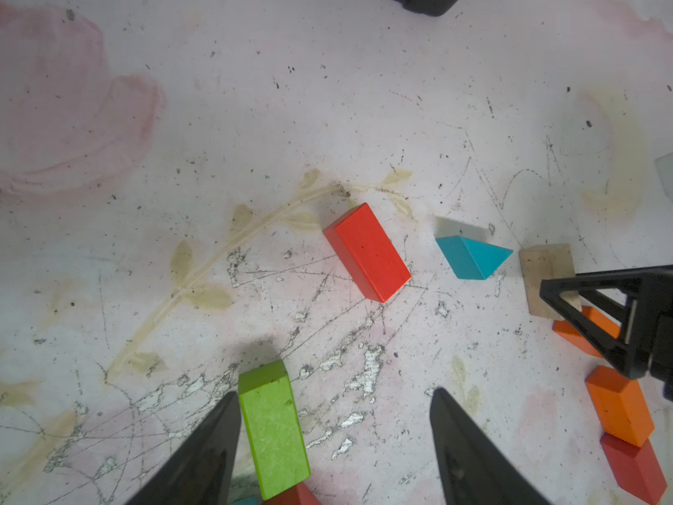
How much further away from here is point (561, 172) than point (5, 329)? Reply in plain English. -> Point (561, 172) sits 0.147 m further back.
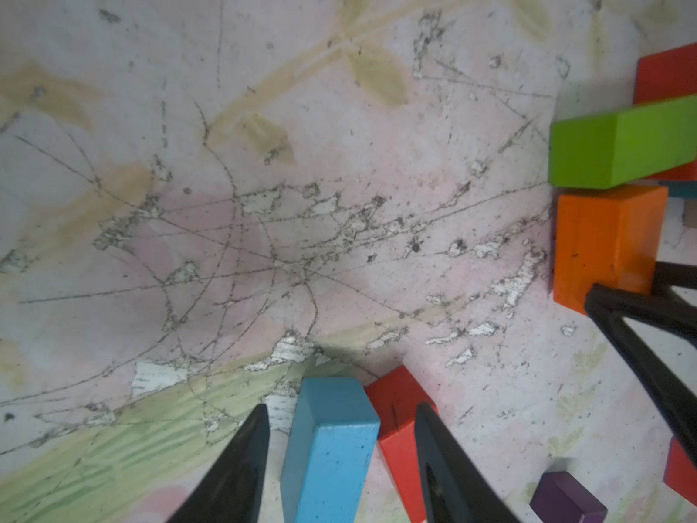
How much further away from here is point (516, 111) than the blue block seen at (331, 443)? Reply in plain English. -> Point (516, 111) sits 0.025 m further back.
